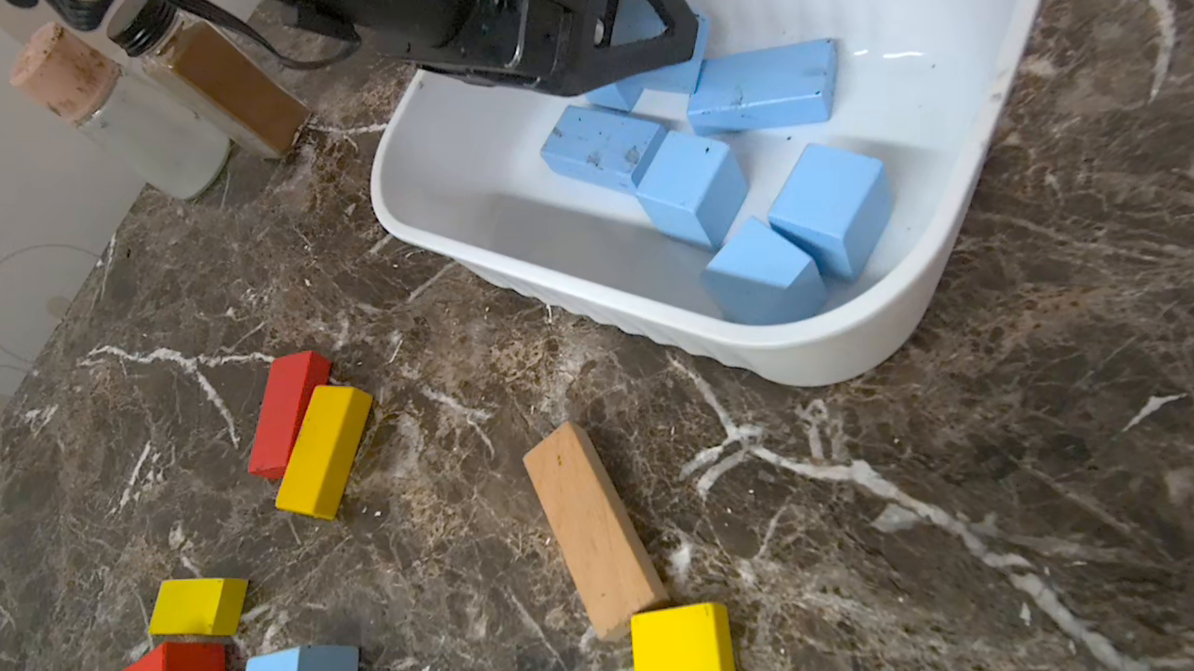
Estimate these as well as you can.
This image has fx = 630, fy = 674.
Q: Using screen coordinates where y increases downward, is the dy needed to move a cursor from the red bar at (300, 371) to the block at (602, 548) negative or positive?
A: Positive.
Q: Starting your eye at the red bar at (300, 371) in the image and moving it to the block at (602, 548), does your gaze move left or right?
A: Right.
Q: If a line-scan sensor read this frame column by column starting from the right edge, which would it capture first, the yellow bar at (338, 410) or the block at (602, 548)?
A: The block.
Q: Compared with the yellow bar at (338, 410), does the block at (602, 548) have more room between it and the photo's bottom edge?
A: No.
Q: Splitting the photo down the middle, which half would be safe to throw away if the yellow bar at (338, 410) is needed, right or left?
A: Right.
